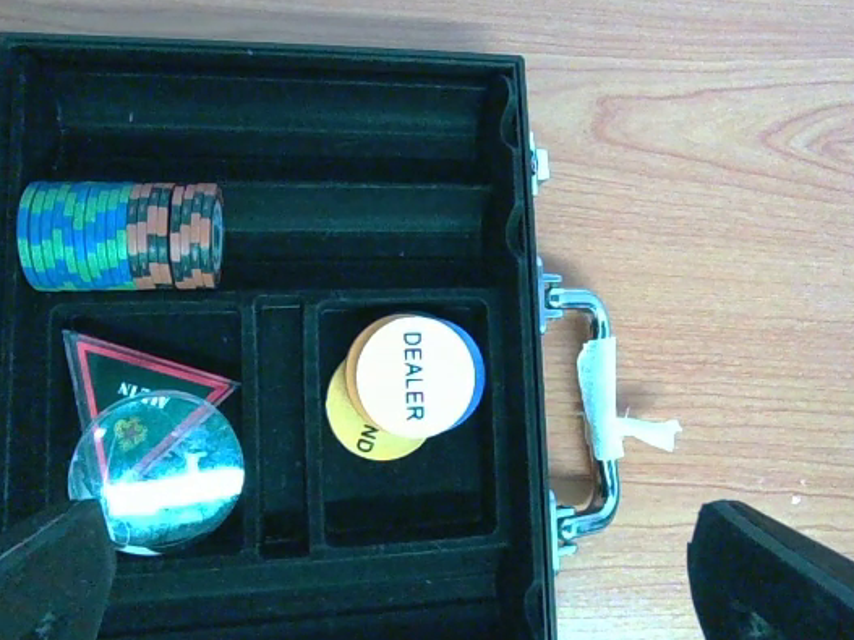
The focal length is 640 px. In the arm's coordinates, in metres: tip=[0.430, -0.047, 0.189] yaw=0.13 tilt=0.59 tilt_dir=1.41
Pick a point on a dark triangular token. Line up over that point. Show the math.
Dark triangular token: pixel (107, 371)
Where the gripper would land: (325, 448)
Error right in the picture ≈ -0.083 m
Error up in the picture ≈ 0.030 m
Picture right, in the arm's axes = (cos(yaw), sin(yaw)) = (cos(0.13), sin(0.13)) = (0.992, 0.130)
Picture up, in the arm's axes = (-sin(yaw), cos(yaw)) = (-0.130, 0.992)
Move = error right × picture right + error up × picture up = -0.083 × (0.992, 0.130) + 0.030 × (-0.130, 0.992) = (-0.086, 0.019) m
Goal = tip + move = (0.430, -0.047) + (-0.086, 0.019) = (0.344, -0.028) m
Length of the move = √((-0.086)² + 0.019²) = 0.088 m
Lined up already (within 0.02 m)? 0.088 ≥ 0.02, so no
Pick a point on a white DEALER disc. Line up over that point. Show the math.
White DEALER disc: pixel (414, 371)
Where the gripper would land: (325, 448)
Error right in the picture ≈ 0.033 m
Error up in the picture ≈ 0.030 m
Picture right, in the arm's axes = (cos(yaw), sin(yaw)) = (cos(0.13), sin(0.13)) = (0.992, 0.130)
Picture up, in the arm's axes = (-sin(yaw), cos(yaw)) = (-0.130, 0.992)
Move = error right × picture right + error up × picture up = 0.033 × (0.992, 0.130) + 0.030 × (-0.130, 0.992) = (0.029, 0.034) m
Goal = tip + move = (0.430, -0.047) + (0.029, 0.034) = (0.459, -0.013) m
Length of the move = √(0.029² + 0.034²) = 0.045 m
Lined up already (within 0.02 m)? 0.045 ≥ 0.02, so no
